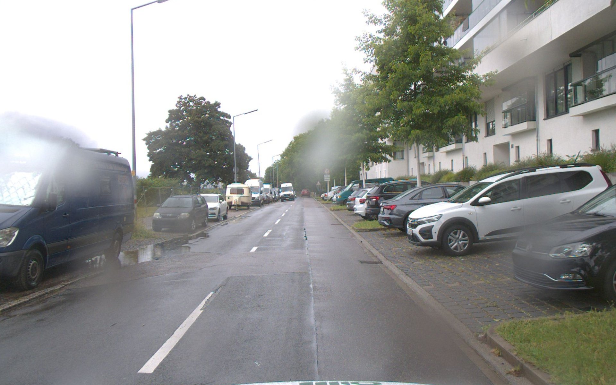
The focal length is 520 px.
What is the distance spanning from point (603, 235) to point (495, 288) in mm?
2100

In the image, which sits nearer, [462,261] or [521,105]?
[462,261]

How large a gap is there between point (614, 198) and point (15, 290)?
9605 millimetres

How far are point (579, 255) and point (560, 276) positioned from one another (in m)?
0.32

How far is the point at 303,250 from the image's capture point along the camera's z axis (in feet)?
44.9

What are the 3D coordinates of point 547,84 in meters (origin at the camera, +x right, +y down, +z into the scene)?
(12.12, -5.15, 26.74)

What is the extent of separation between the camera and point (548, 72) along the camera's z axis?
2598cm

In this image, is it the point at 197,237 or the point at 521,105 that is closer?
the point at 197,237

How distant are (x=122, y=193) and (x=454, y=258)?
8.61 m

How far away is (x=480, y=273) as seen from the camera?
907cm

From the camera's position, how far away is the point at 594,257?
5.91 m

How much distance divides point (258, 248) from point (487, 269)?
6.79 meters

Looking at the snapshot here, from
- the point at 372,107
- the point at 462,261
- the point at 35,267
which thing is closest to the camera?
the point at 35,267

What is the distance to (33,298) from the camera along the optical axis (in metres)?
8.79

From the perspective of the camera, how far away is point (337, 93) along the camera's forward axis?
36.9 meters

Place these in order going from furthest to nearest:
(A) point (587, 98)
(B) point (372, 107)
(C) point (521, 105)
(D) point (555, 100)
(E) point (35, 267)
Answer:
1. (C) point (521, 105)
2. (D) point (555, 100)
3. (A) point (587, 98)
4. (B) point (372, 107)
5. (E) point (35, 267)

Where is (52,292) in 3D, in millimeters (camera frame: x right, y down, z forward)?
(-4543, 1715, 9017)

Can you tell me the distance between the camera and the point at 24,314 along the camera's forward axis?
25.0 ft

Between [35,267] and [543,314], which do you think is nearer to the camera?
[543,314]

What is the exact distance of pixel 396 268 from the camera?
10605 millimetres

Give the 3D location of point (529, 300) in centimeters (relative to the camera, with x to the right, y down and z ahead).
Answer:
(285, 139, 680)

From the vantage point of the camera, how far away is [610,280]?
5833 millimetres

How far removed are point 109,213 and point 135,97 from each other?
855 cm
